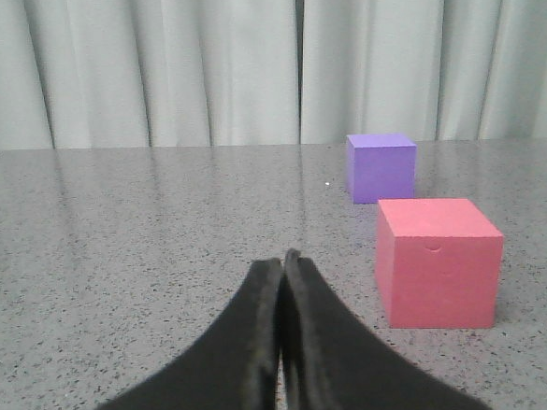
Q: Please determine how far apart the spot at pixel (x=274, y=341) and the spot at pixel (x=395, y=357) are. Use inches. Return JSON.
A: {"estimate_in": 0.9}
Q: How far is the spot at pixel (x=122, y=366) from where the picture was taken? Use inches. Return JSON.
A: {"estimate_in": 10.2}
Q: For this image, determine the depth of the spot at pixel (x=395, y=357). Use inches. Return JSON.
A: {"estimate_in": 2.8}
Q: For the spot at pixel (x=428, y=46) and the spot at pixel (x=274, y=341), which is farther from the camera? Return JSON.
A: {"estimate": "spot at pixel (x=428, y=46)"}
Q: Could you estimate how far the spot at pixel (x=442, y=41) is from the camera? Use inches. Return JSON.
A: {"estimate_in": 25.2}
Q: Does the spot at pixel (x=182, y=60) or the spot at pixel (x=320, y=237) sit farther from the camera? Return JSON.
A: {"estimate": "spot at pixel (x=182, y=60)"}
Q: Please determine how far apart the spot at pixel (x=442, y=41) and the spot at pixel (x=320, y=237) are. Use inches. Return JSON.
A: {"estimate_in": 15.9}
